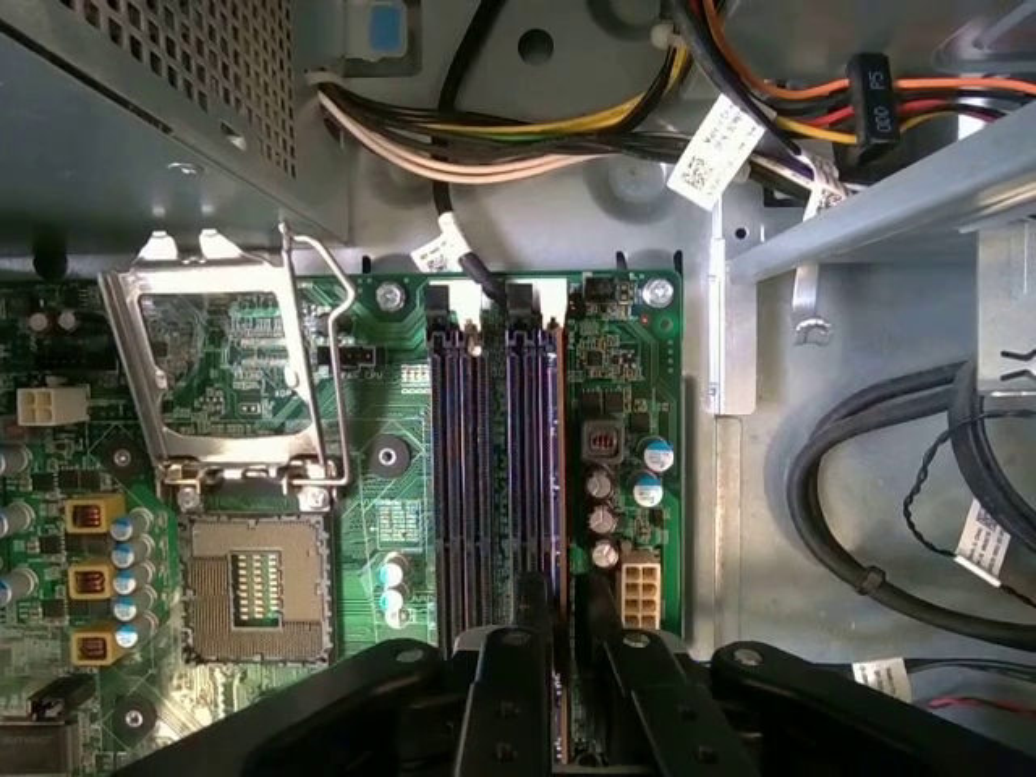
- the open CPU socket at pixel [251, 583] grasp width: 3.9 centimeters
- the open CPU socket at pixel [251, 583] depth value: 17.9 centimeters
